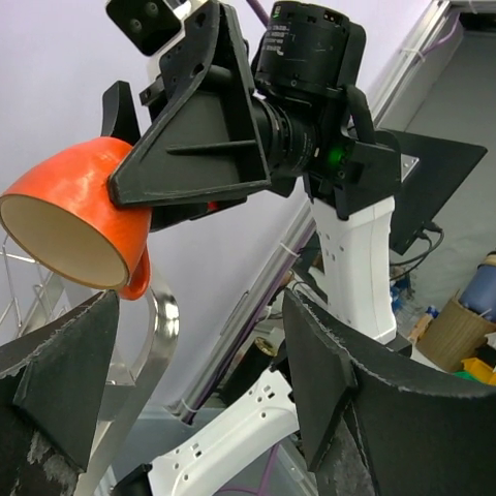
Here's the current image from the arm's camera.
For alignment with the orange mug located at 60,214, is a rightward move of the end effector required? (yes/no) no
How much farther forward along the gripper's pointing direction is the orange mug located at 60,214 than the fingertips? around 3.6 cm
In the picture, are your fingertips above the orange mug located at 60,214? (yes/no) no
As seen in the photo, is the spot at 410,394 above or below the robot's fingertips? below
